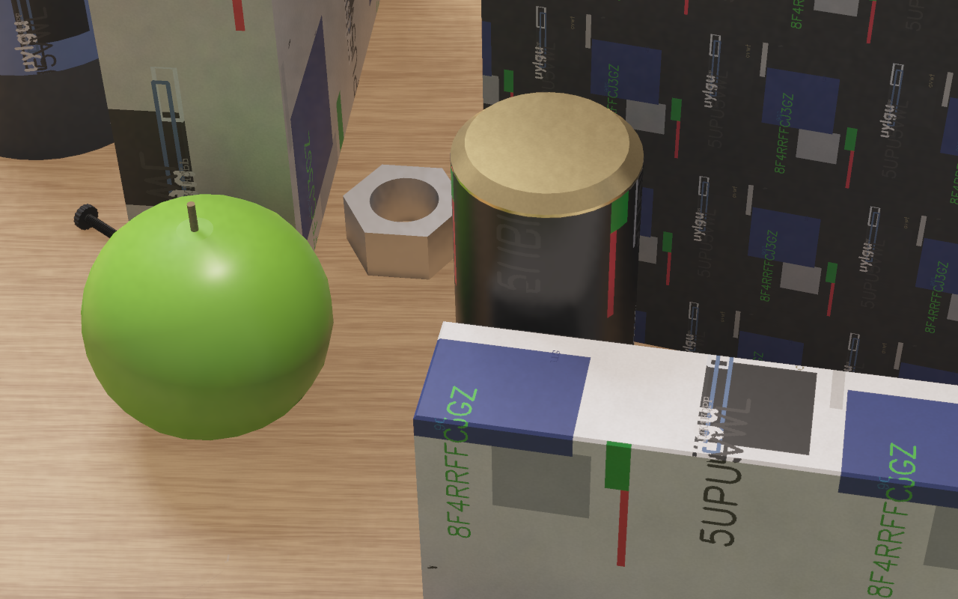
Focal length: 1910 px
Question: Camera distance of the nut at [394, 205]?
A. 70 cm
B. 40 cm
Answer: A

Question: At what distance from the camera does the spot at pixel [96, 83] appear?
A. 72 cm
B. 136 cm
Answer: A

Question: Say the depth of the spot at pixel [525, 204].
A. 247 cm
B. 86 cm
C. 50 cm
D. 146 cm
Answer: C

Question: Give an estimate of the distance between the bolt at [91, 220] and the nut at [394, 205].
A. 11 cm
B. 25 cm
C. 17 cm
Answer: A

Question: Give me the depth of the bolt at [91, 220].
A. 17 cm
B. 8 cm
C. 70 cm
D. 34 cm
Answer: C

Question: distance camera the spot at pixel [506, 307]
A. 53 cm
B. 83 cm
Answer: A

